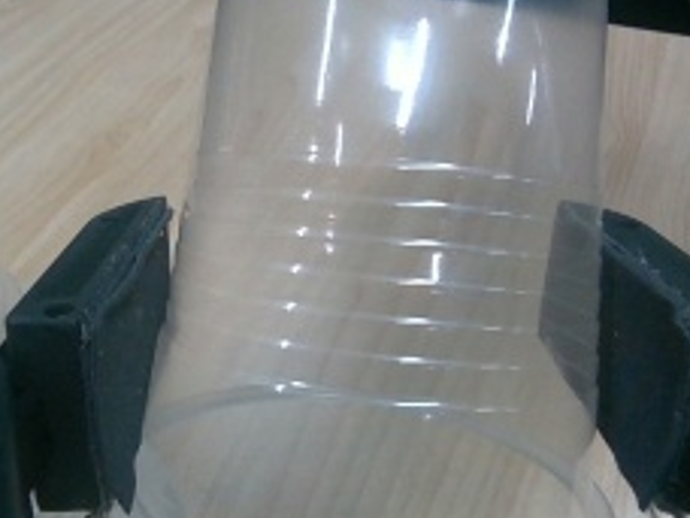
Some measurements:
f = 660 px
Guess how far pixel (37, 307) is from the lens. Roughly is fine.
Its depth is about 7 centimetres.
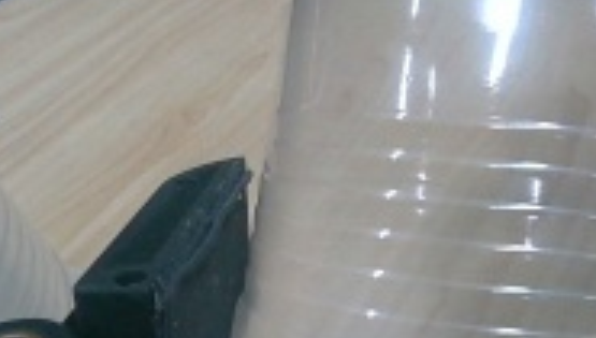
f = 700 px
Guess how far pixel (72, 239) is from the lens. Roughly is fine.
Its depth is about 29 centimetres.
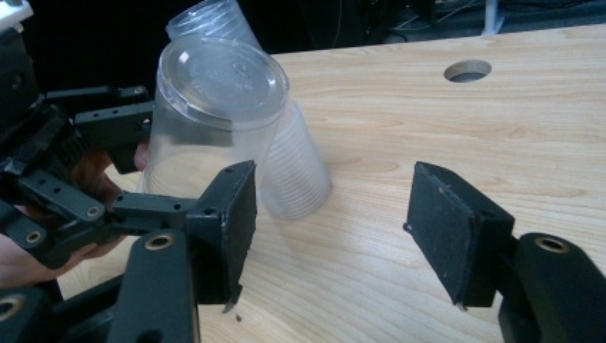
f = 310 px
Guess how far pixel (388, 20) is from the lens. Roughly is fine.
Its depth is about 188 centimetres.
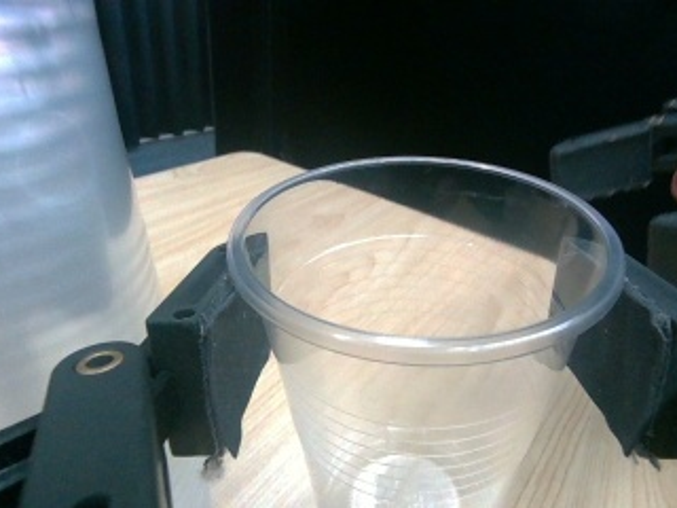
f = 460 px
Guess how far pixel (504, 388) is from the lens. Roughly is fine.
Its depth is about 7 centimetres.
